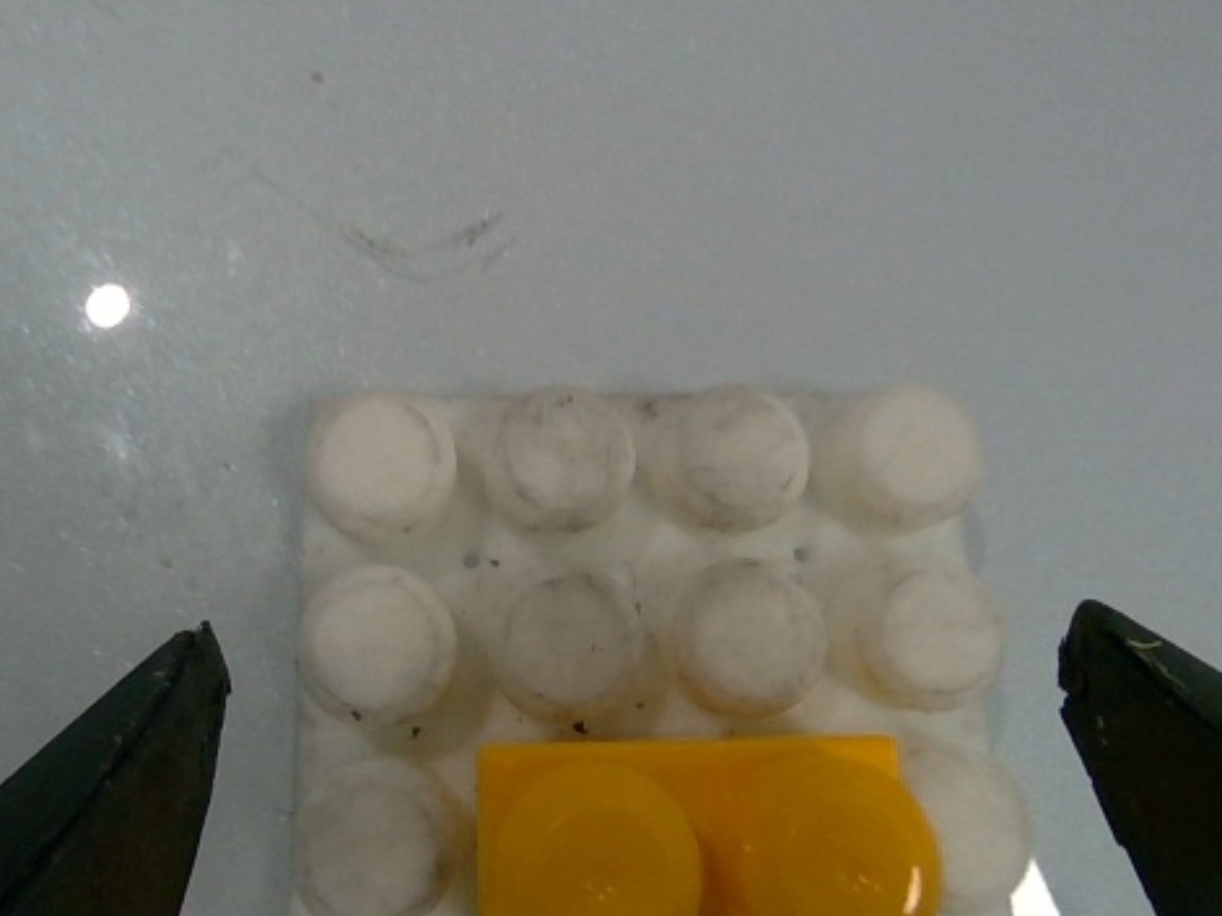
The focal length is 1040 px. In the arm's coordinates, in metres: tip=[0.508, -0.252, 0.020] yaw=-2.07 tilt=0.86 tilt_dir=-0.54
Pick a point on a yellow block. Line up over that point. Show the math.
Yellow block: pixel (634, 860)
Spot straight below the gripper: (554, 664)
Gap right in the picture ≈ 0.005 m
Gap up in the picture ≈ -0.024 m
Picture right, in the arm's axes = (cos(yaw), sin(yaw)) = (cos(-2.07), sin(-2.07)) = (-0.479, -0.878)
Picture up, in the arm's axes = (-sin(yaw), cos(yaw)) = (0.878, -0.479)
Move = gap right × picture right + gap up × picture up = 0.005 × (-0.479, -0.878) + (-0.024) × (0.878, -0.479) = (-0.023, 0.007) m
Goal = tip + move = (0.508, -0.252) + (-0.023, 0.007) = (0.485, -0.245) m
Distance to move = √((-0.023)² + 0.007²) = 0.024 m
Lined up to begin with (within 0.02 m)? 0.024 ≥ 0.02, so no
